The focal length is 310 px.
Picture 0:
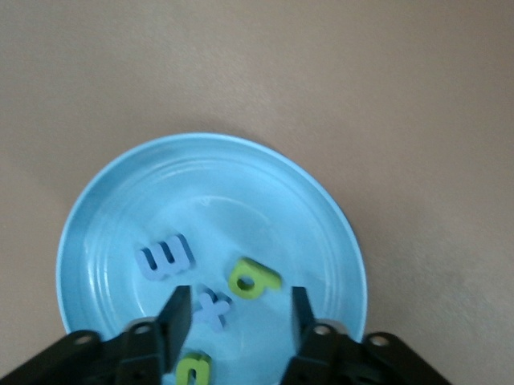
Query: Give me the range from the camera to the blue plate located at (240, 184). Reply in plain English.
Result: Roughly 19.6 centimeters.
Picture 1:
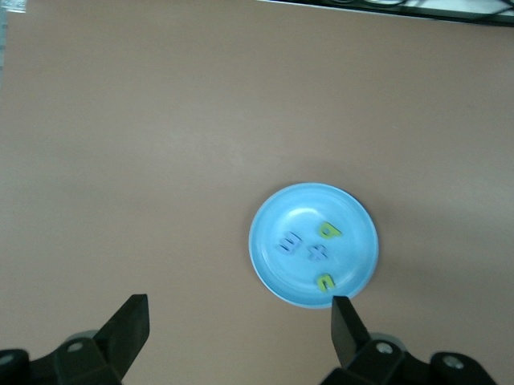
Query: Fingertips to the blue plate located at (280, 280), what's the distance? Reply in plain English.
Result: Estimated at 36.2 centimeters.
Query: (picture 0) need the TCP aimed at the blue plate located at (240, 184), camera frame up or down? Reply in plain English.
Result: Up, toward the blue plate located at (240, 184).
